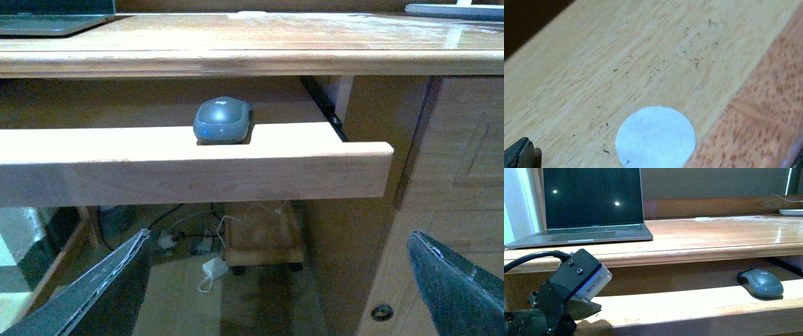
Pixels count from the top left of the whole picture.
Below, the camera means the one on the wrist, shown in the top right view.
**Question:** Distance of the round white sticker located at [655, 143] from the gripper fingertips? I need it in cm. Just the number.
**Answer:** 0.5

